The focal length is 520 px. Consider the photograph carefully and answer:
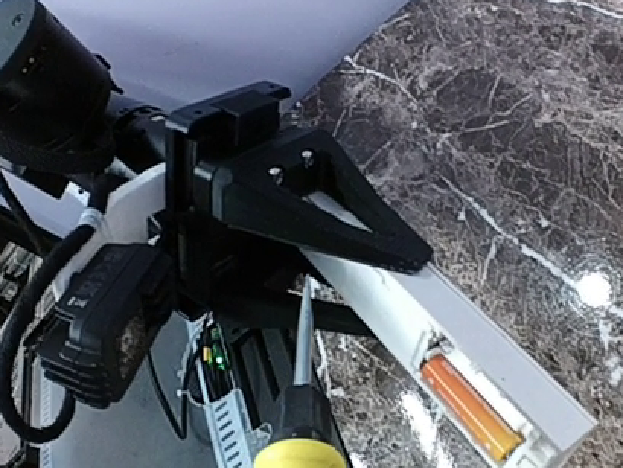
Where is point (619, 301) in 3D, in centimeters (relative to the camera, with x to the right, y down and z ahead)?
(19.8, 4.1, 29.4)

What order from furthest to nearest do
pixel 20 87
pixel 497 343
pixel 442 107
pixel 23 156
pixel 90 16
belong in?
pixel 90 16 → pixel 442 107 → pixel 23 156 → pixel 20 87 → pixel 497 343

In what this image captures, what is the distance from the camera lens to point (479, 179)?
41.3 cm

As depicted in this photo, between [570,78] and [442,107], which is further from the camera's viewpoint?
[442,107]

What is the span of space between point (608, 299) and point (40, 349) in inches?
12.50

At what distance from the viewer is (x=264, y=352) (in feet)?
1.559

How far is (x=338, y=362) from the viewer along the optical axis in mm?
417

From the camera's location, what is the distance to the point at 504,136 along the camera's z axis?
0.415 meters

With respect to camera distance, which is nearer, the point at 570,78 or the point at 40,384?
the point at 570,78

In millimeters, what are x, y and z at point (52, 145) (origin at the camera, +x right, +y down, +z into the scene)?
(-116, -41, 212)

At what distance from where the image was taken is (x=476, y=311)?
17.2 cm

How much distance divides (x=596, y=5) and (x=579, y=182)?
0.196 meters

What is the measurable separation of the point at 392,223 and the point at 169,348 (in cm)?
44.3

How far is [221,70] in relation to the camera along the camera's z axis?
0.630m

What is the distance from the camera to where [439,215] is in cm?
42.2

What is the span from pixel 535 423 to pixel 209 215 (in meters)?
0.135

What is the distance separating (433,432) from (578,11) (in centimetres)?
39.3

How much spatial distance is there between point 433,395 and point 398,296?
0.037m

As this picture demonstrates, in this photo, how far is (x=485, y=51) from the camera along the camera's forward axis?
1.559ft

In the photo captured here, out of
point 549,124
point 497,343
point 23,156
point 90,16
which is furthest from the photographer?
point 90,16

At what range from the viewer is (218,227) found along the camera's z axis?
0.204m

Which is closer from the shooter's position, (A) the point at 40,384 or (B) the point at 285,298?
(B) the point at 285,298

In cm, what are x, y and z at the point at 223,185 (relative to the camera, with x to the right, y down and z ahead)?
(-3.1, -1.7, 18.4)
